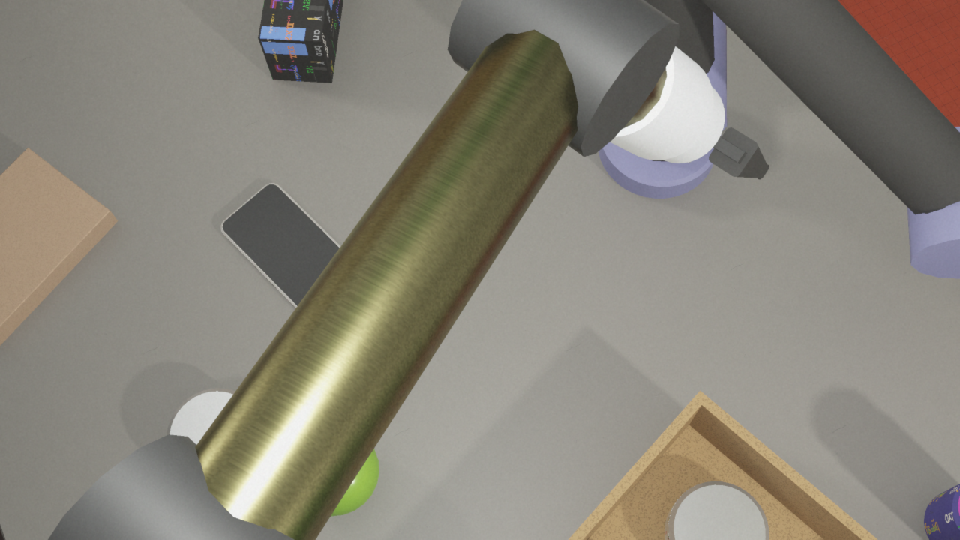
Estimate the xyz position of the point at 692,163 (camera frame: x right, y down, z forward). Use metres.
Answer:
(0.202, -0.101, 1.123)

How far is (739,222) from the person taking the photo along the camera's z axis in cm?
113.8

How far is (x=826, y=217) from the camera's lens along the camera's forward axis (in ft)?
3.735

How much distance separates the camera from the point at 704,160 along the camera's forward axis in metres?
1.124

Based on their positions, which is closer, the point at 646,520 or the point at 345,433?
the point at 345,433

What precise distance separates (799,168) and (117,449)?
696 millimetres

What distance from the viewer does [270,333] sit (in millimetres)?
1106

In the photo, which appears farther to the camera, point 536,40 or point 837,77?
point 837,77

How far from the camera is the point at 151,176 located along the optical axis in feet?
3.827

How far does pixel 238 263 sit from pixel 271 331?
77mm

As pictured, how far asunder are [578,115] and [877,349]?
25.18 inches

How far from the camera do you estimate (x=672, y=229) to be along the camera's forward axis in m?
1.137

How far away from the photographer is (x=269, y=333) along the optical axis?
1.106m

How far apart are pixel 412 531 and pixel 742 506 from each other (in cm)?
28.5

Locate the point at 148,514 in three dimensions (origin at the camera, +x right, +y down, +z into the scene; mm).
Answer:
(-117, 87, 419)

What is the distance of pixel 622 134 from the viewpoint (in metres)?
0.650

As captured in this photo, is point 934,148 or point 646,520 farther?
point 646,520
